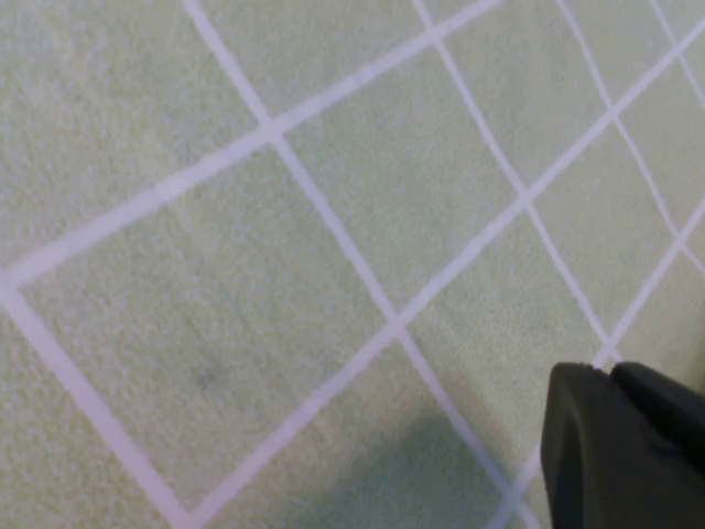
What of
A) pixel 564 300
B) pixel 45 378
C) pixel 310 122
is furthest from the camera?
pixel 564 300

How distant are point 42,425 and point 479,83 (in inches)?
4.11

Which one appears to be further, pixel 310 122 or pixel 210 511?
pixel 310 122

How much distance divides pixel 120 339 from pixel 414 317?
51mm

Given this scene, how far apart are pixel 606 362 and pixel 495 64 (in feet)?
0.23

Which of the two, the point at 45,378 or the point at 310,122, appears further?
the point at 310,122

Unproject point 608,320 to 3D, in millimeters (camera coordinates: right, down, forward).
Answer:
(58, 10, 149)

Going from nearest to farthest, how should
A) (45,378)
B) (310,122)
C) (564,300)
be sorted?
(45,378)
(310,122)
(564,300)

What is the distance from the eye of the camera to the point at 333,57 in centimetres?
11.7

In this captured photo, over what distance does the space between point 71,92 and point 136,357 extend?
0.120ft

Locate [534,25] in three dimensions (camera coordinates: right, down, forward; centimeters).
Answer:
(4.3, -5.7, 15.4)

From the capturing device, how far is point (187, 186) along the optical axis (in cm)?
9.7

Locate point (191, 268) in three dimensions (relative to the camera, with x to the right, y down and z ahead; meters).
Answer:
(-0.022, -0.001, 0.094)

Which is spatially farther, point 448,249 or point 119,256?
point 448,249

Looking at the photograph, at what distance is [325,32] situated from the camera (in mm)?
117

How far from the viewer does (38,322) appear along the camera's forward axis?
0.08 meters

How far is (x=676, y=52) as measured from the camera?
0.19 m

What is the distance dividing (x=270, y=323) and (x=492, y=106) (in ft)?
0.24

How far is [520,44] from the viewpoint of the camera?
0.15 meters

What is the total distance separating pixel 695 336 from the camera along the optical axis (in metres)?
0.17

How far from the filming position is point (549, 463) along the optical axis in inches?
4.19

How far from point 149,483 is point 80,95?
5.2 cm

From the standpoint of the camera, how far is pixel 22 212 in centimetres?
8.3
